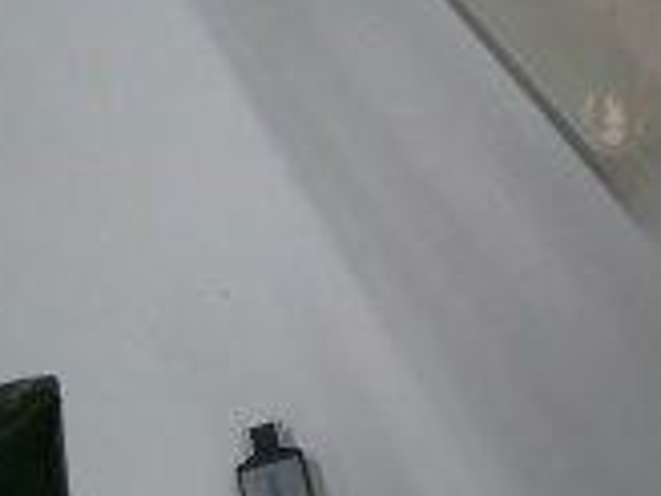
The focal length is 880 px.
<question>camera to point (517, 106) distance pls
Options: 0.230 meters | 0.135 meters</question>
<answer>0.230 meters</answer>
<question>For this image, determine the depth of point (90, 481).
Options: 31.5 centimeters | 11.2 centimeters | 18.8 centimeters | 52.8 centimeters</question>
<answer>18.8 centimeters</answer>
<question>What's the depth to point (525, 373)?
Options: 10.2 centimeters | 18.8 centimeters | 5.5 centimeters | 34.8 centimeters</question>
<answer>18.8 centimeters</answer>
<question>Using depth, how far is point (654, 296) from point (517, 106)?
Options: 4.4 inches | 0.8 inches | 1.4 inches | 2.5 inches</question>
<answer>2.5 inches</answer>
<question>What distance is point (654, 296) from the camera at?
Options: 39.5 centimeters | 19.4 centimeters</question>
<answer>19.4 centimeters</answer>
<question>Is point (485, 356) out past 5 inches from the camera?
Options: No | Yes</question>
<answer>Yes</answer>
